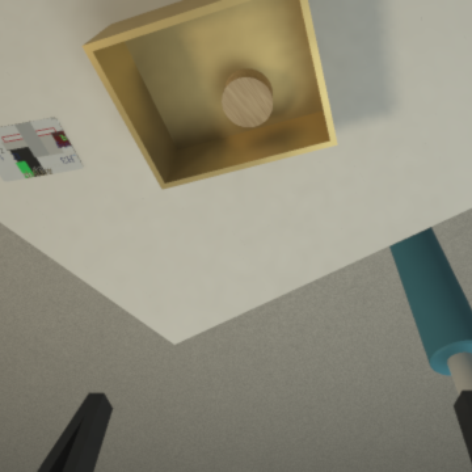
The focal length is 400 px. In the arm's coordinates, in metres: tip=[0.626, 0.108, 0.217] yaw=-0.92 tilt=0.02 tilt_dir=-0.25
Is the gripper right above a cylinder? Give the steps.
Cylinder: pixel (248, 97)
Where the gripper would land: (276, 69)
Gap right in the image ≈ -0.023 m
Gap up in the image ≈ -0.015 m
Image right, in the arm's axes = (cos(yaw), sin(yaw)) = (cos(-0.92), sin(-0.92)) = (0.606, -0.796)
Image up, in the arm's axes = (-sin(yaw), cos(yaw)) = (0.796, 0.606)
Move = gap right × image right + gap up × image up = -0.023 × (0.606, -0.796) + (-0.015) × (0.796, 0.606) = (-0.026, 0.009) m
Goal = tip + move = (0.626, 0.108) + (-0.026, 0.009) = (0.600, 0.117) m
Length of the move = √((-0.026)² + 0.009²) = 0.028 m
Lined up (within 0.02 m)? 0.028 ≥ 0.02, so no
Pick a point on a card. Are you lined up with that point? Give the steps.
Card: pixel (28, 150)
Where the gripper would land: (276, 69)
Gap right in the image ≈ -0.237 m
Gap up in the image ≈ -0.071 m
Image right, in the arm's axes = (cos(yaw), sin(yaw)) = (cos(-0.92), sin(-0.92)) = (0.606, -0.796)
Image up, in the arm's axes = (-sin(yaw), cos(yaw)) = (0.796, 0.606)
Move = gap right × image right + gap up × image up = -0.237 × (0.606, -0.796) + (-0.071) × (0.796, 0.606) = (-0.200, 0.146) m
Goal = tip + move = (0.626, 0.108) + (-0.200, 0.146) = (0.426, 0.254) m
Length of the move = √((-0.200)² + 0.146²) = 0.248 m
Lined up (within 0.02 m)? 0.248 ≥ 0.02, so no
